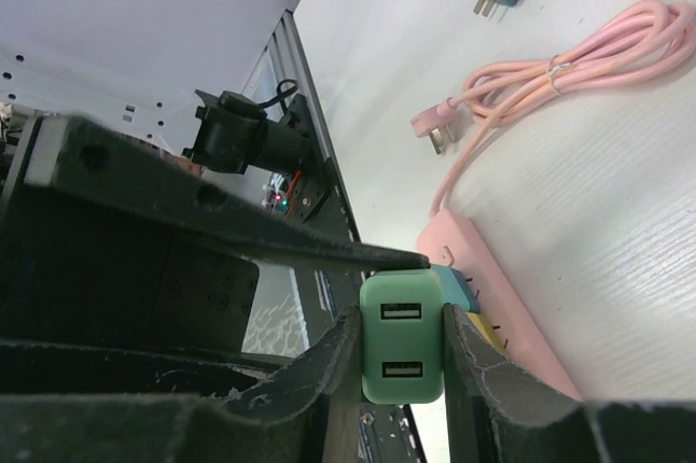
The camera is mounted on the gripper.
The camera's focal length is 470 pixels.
The teal plug at (402, 304) sits 1.0 cm from the gripper's fingertips.
